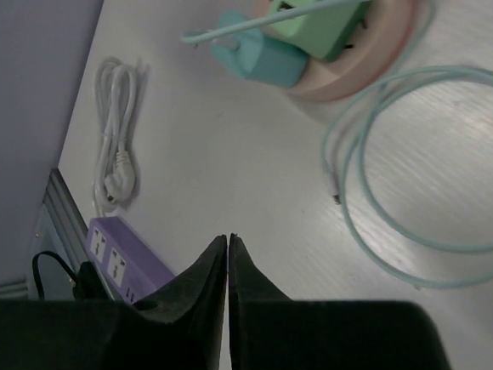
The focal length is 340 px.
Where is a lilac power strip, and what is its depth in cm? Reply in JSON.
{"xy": [118, 253], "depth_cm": 37.0}
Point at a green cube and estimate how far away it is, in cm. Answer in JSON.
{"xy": [322, 31], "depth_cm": 16.9}
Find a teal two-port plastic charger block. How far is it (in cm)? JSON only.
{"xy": [258, 57], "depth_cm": 17.9}
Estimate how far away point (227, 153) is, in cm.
29.5
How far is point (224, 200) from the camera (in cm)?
29.8
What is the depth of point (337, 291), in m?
0.227
